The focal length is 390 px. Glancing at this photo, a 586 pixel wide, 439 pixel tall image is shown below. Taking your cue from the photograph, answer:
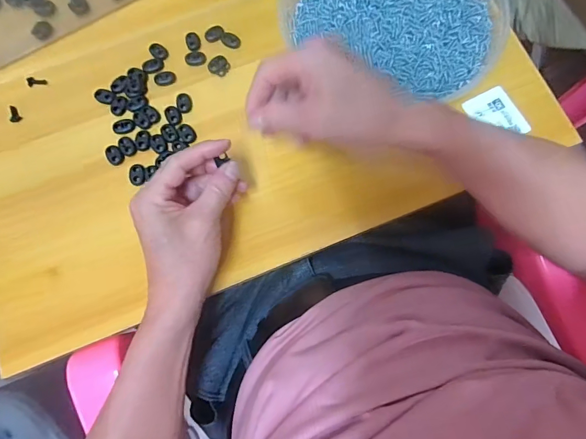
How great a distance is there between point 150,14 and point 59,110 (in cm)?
14.6

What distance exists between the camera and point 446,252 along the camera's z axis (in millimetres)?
398

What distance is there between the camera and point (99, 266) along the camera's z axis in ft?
1.336

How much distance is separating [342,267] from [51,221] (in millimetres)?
293

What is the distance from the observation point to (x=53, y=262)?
15.15 inches

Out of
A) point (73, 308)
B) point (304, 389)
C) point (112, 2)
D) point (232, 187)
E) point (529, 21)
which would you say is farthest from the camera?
point (529, 21)

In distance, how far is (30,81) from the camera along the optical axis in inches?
16.76

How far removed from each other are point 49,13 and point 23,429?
1.749 feet

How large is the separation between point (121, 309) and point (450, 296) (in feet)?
1.093

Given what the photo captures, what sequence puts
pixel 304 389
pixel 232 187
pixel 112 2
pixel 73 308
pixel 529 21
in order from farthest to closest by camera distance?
pixel 529 21 > pixel 112 2 > pixel 73 308 > pixel 232 187 > pixel 304 389

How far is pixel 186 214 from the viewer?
31.2cm

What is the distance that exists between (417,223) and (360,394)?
189 mm

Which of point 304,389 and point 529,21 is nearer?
point 304,389

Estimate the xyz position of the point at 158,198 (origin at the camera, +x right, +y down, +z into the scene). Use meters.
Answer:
(-0.103, -0.016, 0.305)

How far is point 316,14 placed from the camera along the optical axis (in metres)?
0.410

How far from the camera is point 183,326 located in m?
0.308

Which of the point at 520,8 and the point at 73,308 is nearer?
the point at 73,308

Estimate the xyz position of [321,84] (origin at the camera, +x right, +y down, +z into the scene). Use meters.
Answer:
(0.020, -0.094, 0.270)

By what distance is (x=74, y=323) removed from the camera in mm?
391

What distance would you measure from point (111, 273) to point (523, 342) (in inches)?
15.52

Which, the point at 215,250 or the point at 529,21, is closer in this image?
the point at 215,250

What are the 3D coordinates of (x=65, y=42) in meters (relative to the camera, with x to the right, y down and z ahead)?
(-0.251, -0.196, 0.440)

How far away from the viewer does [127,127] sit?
409mm
